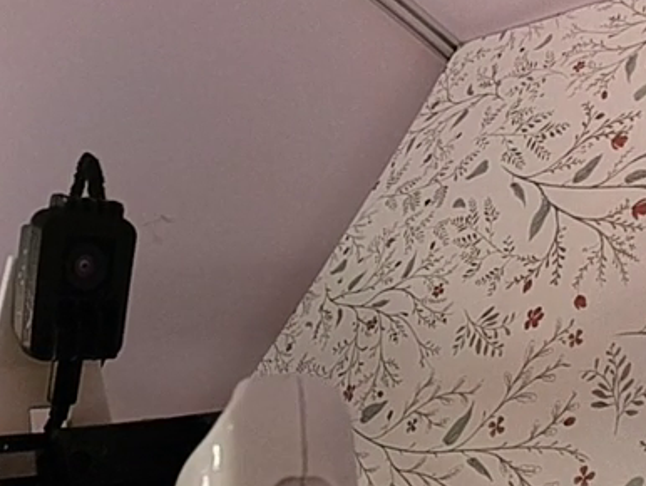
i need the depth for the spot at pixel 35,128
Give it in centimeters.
65.5 cm
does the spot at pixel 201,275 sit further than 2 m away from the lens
no
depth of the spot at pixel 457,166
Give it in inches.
23.3 in
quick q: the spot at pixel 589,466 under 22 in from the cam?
yes
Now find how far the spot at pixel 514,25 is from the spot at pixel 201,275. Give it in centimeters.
51.7 cm
